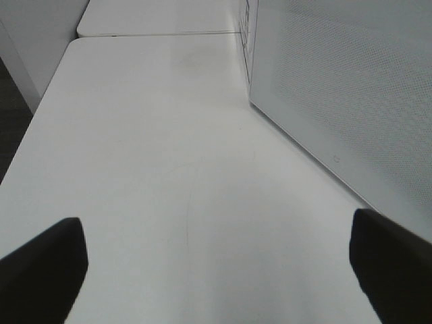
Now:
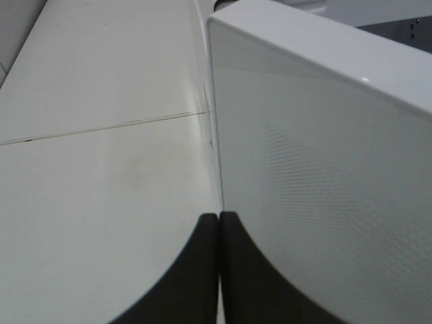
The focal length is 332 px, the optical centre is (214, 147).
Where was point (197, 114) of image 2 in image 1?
[234, 32]
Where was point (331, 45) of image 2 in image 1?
out of view
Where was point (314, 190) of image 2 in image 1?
[302, 17]
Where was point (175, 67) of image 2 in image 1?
[221, 1]
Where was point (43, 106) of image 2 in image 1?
[122, 17]
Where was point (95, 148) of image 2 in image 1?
[161, 45]
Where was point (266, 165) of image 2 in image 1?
[281, 13]
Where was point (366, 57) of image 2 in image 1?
out of view
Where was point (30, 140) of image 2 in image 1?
[116, 36]
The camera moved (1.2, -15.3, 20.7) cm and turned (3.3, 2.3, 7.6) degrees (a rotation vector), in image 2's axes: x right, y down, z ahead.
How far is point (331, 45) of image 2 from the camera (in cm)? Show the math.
Match in image 1: out of view, so can't triangulate
Depth ~ 13.3 cm
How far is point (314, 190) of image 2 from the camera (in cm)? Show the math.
Match in image 1: (302, 17)
Lens distortion: small
With the camera's turn undone = (302, 17) rotated by (-3.3, -2.3, -7.6) degrees = (270, 30)
Shift in y = 30 - 190 = -160 px
Pixels from centre = 30 - 147 = -117 px
Depth = (focal length * move down - pixels from centre * move ahead) / shift = (332 * (-15.3) - (-117) * 20.7) / (-160) = (-5079.6 - (-2421.9)) / (-160) = -2657.7 / (-160) = 16.6 cm
